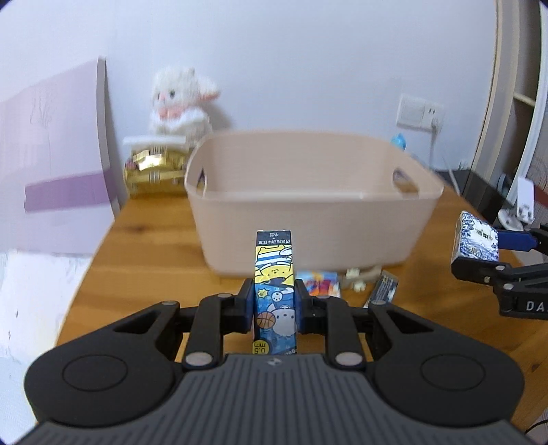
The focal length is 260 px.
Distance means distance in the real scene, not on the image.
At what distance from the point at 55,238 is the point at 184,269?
64.7cm

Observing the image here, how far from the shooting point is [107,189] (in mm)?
548

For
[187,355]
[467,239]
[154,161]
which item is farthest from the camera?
[154,161]

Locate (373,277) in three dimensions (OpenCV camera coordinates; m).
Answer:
(0.118, 0.065, 0.290)

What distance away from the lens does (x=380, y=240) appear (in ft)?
0.875

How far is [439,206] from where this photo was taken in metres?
0.451

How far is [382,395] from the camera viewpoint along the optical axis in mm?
45

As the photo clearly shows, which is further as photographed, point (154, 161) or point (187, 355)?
point (154, 161)

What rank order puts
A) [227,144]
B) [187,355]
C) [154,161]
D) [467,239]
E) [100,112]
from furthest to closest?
[100,112] → [154,161] → [227,144] → [467,239] → [187,355]

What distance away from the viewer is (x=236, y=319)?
0.329ft

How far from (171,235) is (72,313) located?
185 mm

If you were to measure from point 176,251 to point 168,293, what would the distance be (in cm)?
7.2

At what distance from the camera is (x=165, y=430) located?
34mm

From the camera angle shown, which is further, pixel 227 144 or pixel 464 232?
pixel 227 144

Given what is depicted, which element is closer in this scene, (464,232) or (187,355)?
(187,355)

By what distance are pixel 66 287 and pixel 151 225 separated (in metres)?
0.457

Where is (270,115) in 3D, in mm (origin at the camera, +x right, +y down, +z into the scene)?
(-12, -270, 603)

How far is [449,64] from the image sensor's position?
51.9cm

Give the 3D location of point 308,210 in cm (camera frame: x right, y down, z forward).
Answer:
(2.9, -1.2, 22.6)

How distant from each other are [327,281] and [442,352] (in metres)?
0.214

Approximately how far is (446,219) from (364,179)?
184 mm

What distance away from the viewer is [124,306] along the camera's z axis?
24.9 cm

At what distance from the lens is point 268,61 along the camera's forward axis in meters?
0.519
